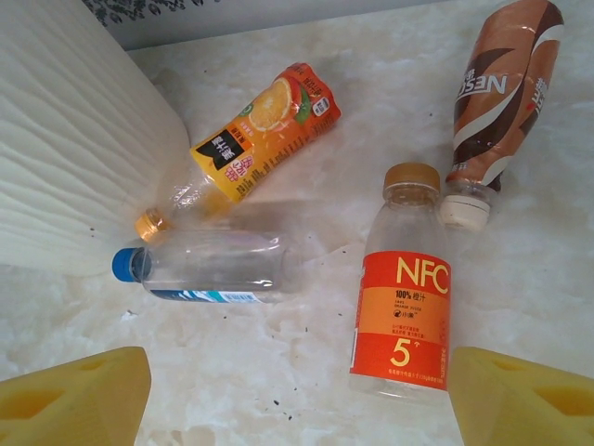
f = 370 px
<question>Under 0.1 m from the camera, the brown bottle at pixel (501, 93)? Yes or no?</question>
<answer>no</answer>
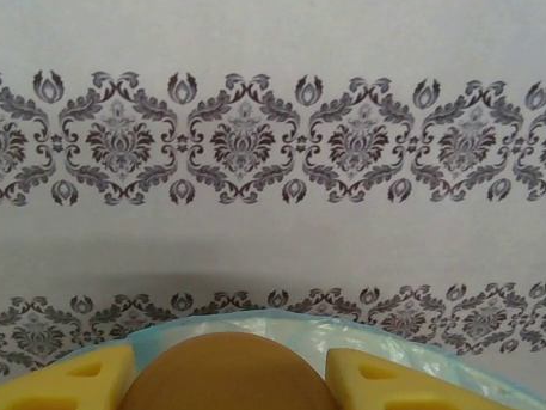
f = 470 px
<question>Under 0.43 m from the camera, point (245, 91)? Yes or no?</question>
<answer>yes</answer>
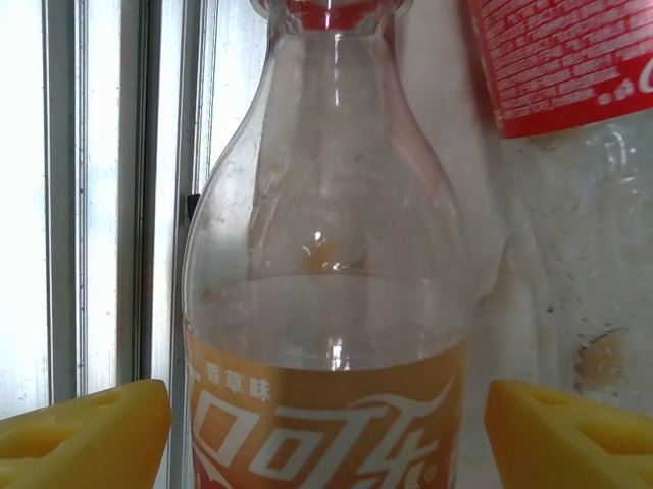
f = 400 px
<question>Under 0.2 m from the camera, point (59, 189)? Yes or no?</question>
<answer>yes</answer>
